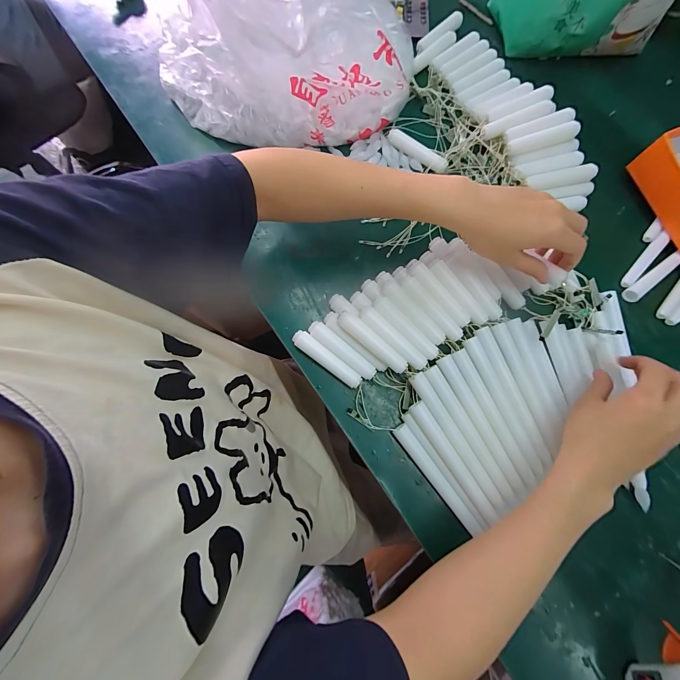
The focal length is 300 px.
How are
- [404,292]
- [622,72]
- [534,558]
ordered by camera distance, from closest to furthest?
[534,558], [404,292], [622,72]

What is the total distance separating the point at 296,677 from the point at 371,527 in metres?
0.369

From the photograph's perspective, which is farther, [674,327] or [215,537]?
[674,327]

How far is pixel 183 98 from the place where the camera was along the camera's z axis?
1.405ft

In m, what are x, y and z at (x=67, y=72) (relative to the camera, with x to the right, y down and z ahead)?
(-0.788, -0.774, 0.872)

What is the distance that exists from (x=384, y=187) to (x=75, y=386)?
0.876 feet

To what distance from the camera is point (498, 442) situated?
304mm

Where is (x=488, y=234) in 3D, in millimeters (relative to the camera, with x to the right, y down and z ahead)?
(136, -97, 273)

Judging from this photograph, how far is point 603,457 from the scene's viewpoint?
0.792ft

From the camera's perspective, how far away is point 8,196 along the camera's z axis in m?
0.174

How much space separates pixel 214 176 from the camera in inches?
9.88

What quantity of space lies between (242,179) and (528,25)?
499 millimetres

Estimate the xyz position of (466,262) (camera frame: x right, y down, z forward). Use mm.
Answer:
(146, -89, 344)

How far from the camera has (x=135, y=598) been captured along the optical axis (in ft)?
0.494

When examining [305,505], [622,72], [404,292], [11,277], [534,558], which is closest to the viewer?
[11,277]

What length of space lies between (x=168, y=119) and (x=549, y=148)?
0.521 metres

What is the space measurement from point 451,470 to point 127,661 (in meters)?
0.269

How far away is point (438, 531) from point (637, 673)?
0.196 meters

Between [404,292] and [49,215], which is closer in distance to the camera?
[49,215]

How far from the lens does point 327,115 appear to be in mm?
398

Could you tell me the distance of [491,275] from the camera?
1.157 feet

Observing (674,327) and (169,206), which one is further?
(674,327)

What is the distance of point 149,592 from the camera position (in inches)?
6.14
